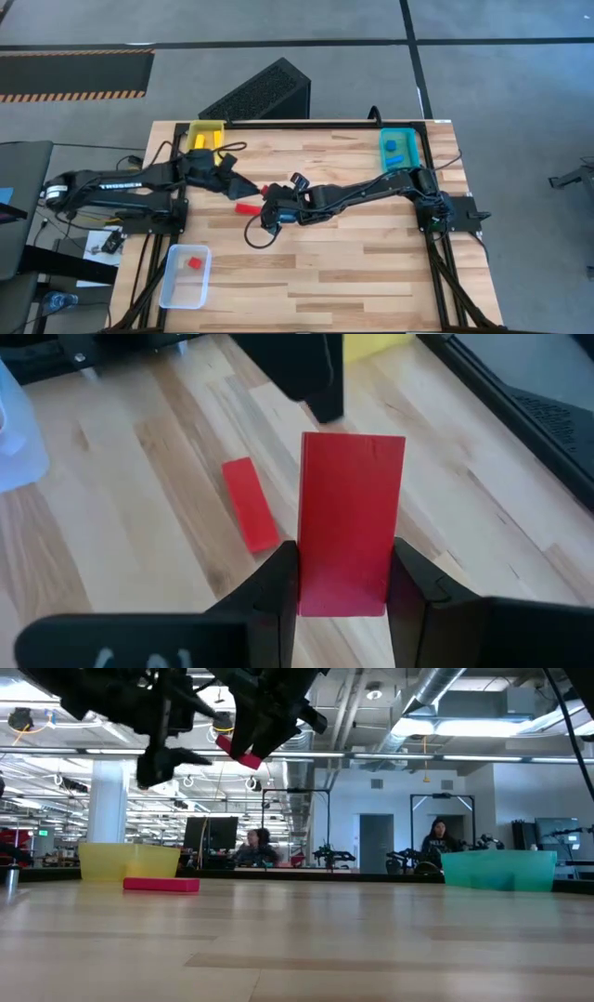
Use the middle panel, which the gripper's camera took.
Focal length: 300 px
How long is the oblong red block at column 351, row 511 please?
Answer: around 2.3 inches
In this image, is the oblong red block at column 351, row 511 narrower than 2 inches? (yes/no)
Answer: yes
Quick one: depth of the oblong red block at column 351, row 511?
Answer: around 3.6 inches
